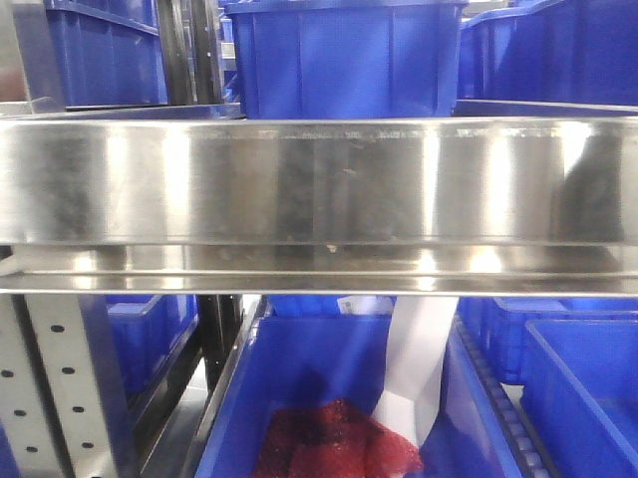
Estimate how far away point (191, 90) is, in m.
1.017
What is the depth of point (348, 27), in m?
0.724
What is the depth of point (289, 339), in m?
0.909
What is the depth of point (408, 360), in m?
0.865
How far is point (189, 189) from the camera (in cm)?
27.4
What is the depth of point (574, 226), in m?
0.272
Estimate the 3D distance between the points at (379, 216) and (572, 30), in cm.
57.5
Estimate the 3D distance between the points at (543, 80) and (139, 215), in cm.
71.8
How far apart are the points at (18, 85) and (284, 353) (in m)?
0.643
